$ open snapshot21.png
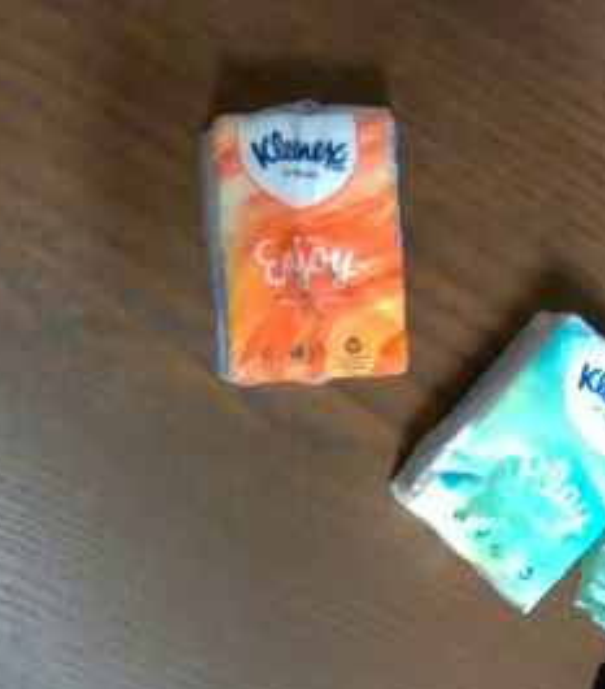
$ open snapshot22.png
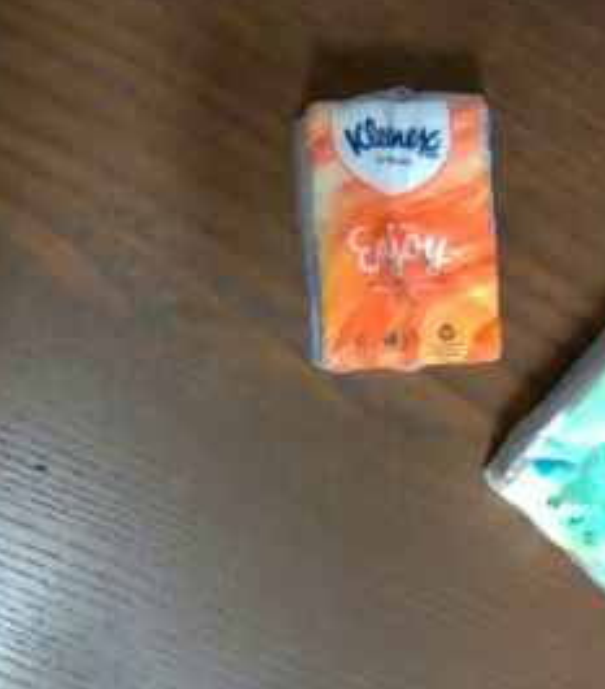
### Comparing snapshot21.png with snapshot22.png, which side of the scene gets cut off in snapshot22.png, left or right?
right

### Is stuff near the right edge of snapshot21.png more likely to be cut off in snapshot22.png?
yes

